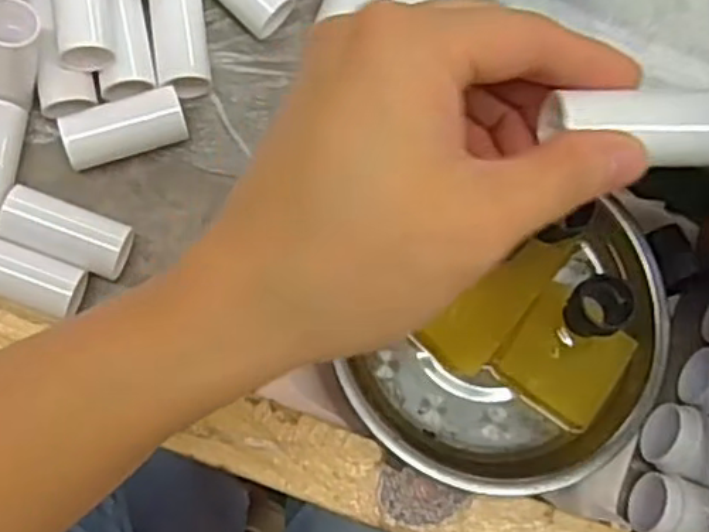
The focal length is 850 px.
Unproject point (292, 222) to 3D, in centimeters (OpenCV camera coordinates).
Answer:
(-1.4, -1.0, 19.4)

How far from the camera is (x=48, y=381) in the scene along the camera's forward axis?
202 millimetres

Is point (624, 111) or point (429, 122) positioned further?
point (624, 111)

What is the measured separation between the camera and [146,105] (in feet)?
1.032

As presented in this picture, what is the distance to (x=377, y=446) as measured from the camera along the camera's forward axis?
0.998 ft

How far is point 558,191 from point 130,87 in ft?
0.586

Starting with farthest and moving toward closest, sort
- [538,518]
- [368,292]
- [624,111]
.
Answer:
1. [538,518]
2. [624,111]
3. [368,292]

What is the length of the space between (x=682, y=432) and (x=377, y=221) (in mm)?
191

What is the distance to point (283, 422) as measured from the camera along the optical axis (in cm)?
30.0

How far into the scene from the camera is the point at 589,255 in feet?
1.151

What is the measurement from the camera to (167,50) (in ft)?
1.074

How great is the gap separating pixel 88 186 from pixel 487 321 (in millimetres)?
162

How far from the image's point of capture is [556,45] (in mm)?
223

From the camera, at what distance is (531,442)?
330 millimetres

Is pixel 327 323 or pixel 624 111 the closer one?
pixel 327 323

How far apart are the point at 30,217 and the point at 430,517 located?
0.179 m

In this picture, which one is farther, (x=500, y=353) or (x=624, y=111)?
(x=500, y=353)

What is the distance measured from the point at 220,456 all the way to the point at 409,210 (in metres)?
0.140

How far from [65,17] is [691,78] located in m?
0.229

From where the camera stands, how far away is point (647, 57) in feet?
1.064

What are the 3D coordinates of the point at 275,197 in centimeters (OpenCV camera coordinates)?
(-1.9, -1.6, 19.9)

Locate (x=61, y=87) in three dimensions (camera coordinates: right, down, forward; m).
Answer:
(-0.110, -0.067, 0.312)

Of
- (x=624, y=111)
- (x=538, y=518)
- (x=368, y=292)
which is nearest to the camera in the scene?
(x=368, y=292)
